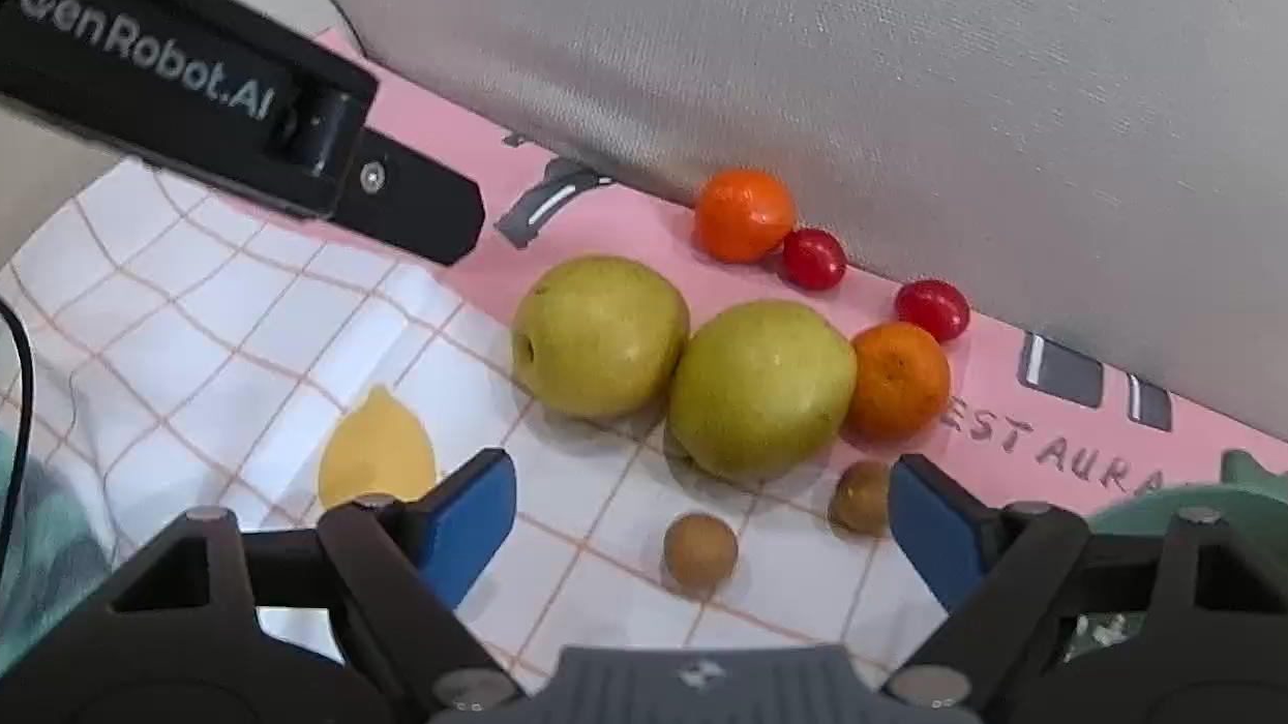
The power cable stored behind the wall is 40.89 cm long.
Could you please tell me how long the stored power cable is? 40.89 cm
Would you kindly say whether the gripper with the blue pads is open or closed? The gripper is open, with its blue pads held apart.
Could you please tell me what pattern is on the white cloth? A grid of thin orange-brown lines
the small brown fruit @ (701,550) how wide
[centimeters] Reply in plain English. 2.6 centimeters or so.
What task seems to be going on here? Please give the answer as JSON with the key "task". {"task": "picking up fruit with a gripper"}
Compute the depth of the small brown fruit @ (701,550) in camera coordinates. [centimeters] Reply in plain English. 24.7 centimeters from the camera.
